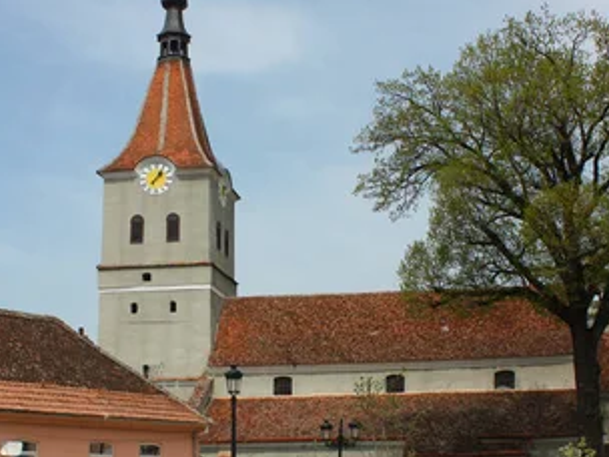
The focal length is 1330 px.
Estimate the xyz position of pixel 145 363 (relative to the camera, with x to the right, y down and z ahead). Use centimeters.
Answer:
(-716, 608, 5959)

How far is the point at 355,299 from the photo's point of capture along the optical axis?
2372 inches

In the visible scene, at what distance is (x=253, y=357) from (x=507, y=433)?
41.3ft

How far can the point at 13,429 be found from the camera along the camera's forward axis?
32317mm

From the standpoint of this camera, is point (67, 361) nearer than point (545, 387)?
Yes

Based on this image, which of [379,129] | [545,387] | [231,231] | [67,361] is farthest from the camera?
[231,231]

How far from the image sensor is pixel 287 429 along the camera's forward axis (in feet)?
178

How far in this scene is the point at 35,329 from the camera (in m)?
37.6

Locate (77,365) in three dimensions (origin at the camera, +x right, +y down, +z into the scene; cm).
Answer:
(-632, 381, 3679)

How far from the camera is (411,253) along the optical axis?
147 feet

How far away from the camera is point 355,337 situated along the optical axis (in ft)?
190

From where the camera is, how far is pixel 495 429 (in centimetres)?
5131

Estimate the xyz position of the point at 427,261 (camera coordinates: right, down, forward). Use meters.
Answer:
(4.09, 1.10, 44.48)

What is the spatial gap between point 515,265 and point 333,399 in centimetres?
1578

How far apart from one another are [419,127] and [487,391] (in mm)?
14967

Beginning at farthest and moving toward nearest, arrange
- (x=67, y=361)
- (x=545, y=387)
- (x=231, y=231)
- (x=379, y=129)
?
(x=231, y=231) > (x=545, y=387) > (x=379, y=129) > (x=67, y=361)

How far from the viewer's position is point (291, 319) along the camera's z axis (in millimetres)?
59703

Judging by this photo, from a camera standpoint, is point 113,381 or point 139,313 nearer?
point 113,381

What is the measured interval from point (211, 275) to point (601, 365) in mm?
17628

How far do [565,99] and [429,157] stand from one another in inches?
218

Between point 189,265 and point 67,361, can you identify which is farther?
point 189,265

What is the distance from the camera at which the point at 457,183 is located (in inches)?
1655

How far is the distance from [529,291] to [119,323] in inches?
934
